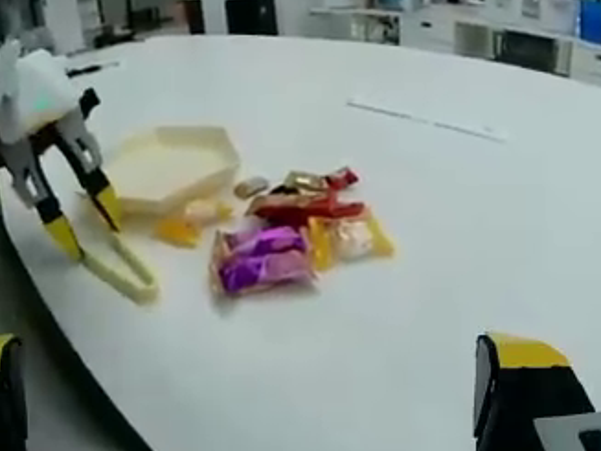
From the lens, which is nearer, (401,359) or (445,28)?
(401,359)

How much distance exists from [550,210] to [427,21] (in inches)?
89.65

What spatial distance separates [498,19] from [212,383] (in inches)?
101.59

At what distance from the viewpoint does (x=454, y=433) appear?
0.201 m

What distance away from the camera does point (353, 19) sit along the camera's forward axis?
3117mm

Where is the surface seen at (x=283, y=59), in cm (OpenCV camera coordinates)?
(-4.1, -47.4, 104.9)

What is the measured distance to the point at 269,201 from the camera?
0.377m

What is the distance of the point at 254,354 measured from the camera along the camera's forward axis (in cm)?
26.2

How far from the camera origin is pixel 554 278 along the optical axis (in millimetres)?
296

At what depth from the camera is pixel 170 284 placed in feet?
1.052

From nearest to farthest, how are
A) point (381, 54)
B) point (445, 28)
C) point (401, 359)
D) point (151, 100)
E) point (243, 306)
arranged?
point (401, 359) → point (243, 306) → point (151, 100) → point (381, 54) → point (445, 28)

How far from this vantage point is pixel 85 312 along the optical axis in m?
0.288

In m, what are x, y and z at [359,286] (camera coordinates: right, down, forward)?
(0.048, 0.050, 0.314)

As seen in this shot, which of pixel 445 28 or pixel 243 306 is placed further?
pixel 445 28

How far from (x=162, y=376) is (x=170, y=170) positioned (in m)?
0.309

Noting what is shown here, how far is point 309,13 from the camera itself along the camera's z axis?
2759 mm

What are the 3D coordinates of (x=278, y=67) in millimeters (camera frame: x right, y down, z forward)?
(-53, -417, 970)

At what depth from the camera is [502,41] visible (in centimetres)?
277.3

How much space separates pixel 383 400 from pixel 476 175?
0.329m

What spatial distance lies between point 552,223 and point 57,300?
0.496 m

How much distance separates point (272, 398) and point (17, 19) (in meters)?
6.584

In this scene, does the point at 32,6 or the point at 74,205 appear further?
the point at 32,6

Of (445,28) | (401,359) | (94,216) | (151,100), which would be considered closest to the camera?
(401,359)
